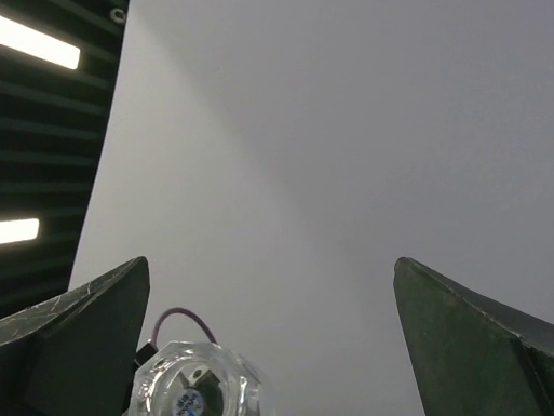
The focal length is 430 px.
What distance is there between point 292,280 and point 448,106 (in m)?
0.391

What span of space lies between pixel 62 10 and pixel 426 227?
7.151ft

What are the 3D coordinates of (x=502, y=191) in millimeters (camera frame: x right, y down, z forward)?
(350, -25, 656)

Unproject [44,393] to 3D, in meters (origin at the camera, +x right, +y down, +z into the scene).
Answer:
(-0.045, 0.036, 0.080)

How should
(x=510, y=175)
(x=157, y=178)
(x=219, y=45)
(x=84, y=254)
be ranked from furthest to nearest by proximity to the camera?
(x=84, y=254), (x=157, y=178), (x=219, y=45), (x=510, y=175)

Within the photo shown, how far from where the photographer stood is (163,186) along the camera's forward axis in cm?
83.7

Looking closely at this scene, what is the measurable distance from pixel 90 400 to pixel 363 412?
73.6 centimetres

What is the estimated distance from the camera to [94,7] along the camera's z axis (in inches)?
89.43

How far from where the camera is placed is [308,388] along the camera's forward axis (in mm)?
764

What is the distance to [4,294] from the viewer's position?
86.23 inches

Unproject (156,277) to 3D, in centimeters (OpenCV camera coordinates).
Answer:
(-24.4, 13.9, 85.2)

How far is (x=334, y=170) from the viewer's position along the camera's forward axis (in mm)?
734

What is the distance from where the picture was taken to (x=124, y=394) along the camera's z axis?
12.4cm

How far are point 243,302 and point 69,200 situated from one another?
1974 mm

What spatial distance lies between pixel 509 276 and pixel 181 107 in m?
0.642

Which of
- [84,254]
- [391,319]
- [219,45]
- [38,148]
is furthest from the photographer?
[38,148]

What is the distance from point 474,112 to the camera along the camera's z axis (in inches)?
26.10

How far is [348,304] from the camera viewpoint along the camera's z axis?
73.6cm

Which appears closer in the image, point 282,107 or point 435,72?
point 435,72

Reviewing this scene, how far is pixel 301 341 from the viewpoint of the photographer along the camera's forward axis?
765mm

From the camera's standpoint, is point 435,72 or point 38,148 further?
point 38,148

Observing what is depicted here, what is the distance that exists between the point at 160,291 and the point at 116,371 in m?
0.768

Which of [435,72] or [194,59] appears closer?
[435,72]
